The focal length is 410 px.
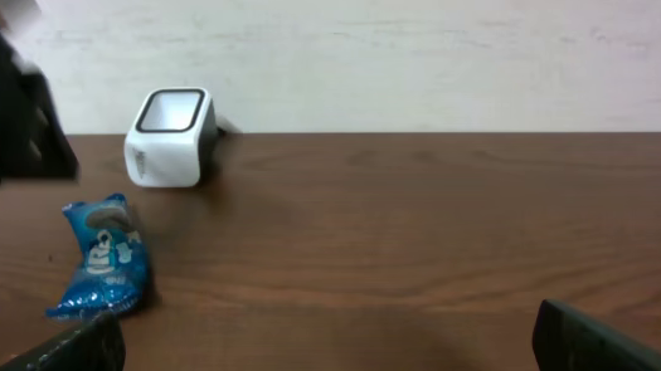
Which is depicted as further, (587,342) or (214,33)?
(214,33)

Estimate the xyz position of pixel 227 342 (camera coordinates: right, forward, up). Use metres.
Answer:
(-0.074, 0.288, -0.113)

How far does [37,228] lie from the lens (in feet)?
1.357

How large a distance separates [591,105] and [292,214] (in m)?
0.453

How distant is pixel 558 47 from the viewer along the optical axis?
21.28 inches

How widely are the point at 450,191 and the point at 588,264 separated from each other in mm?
152

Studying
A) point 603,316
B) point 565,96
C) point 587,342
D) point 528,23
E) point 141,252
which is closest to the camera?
point 587,342

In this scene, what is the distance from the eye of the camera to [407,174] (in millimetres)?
497

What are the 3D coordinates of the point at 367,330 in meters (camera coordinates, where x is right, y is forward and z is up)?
(0.027, 0.297, -0.106)

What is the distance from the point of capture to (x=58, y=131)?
237 millimetres

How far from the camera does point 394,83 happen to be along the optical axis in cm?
57.2

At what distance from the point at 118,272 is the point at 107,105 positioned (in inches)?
14.98

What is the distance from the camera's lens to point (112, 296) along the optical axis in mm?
298

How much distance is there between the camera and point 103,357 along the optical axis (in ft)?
0.279

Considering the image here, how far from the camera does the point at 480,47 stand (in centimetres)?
54.3

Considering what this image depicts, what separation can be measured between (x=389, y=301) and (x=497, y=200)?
196 mm

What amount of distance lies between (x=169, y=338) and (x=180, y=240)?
12.0 centimetres

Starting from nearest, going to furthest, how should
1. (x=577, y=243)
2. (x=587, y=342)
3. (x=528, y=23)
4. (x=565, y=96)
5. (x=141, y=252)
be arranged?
(x=587, y=342)
(x=141, y=252)
(x=577, y=243)
(x=528, y=23)
(x=565, y=96)

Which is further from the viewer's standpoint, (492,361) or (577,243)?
(577,243)

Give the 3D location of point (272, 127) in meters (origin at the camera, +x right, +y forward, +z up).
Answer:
(-0.087, 0.611, 0.086)

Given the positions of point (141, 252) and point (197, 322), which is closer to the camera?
point (197, 322)

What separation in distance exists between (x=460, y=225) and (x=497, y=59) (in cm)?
27.1

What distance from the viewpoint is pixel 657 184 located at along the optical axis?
1.541 ft
